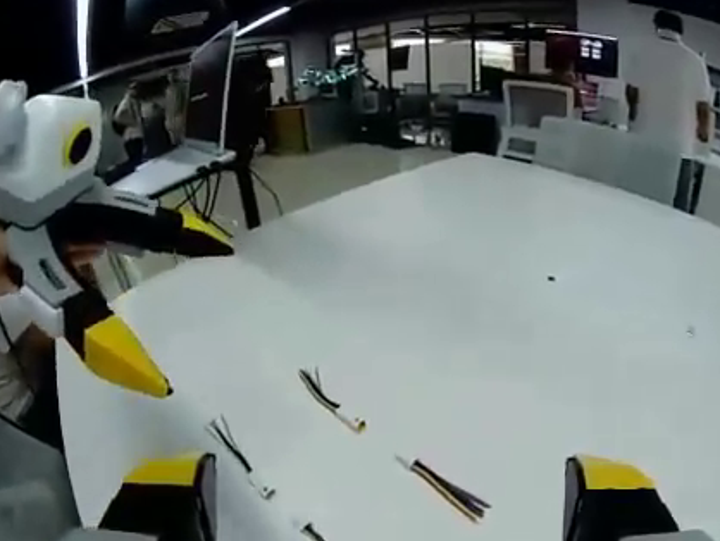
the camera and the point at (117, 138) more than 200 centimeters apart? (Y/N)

Y

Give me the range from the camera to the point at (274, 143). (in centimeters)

481 centimeters.

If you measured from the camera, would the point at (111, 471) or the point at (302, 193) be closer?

The point at (111, 471) is in front.

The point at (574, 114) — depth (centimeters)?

Its depth is about 178 centimeters.

